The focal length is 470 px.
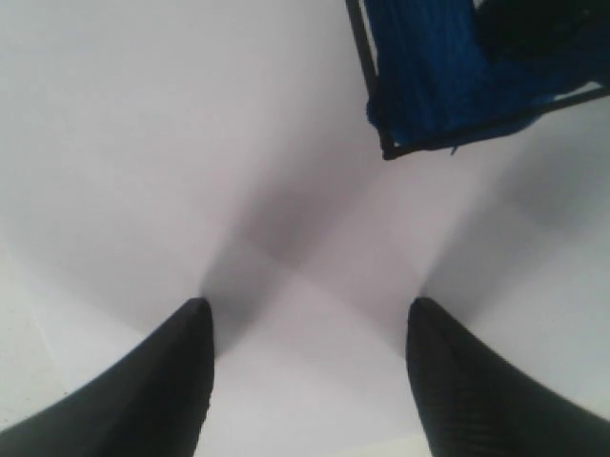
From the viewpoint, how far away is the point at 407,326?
0.120 metres

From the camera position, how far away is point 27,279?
11.9cm

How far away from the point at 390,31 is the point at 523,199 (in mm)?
51

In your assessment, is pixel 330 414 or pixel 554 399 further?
pixel 330 414

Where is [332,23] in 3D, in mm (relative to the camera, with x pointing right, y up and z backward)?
(7, 42, -106)

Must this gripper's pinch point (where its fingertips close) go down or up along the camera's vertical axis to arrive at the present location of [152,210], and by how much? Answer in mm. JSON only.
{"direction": "up", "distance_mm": 31}

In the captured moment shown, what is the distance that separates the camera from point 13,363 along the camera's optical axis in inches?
4.87

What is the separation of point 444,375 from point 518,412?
29 mm

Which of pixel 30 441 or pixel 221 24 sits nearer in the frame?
pixel 30 441

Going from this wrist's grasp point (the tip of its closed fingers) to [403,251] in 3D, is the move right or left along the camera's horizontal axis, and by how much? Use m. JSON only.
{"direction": "right", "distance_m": 0.023}

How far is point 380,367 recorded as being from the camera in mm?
122

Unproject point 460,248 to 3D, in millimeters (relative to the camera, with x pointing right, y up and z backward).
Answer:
(39, -10, -116)

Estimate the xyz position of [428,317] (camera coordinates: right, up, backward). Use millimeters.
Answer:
(29, -25, -108)

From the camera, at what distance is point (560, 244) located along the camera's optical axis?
0.115m

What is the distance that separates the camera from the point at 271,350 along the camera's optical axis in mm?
122

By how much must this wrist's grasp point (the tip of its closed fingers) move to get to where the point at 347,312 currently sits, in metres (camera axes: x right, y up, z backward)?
(0.010, 0.005, 0.000)

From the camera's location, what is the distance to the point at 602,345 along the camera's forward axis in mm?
120

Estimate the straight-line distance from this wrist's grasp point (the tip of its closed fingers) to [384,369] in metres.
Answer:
0.022

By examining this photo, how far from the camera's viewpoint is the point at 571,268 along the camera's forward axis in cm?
11.6

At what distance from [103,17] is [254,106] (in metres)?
0.039

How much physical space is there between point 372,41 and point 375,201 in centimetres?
3.7

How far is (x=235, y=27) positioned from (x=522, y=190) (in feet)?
0.254

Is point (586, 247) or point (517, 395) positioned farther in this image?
point (586, 247)

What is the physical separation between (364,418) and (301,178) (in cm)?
6.6

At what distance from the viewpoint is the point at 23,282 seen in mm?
119
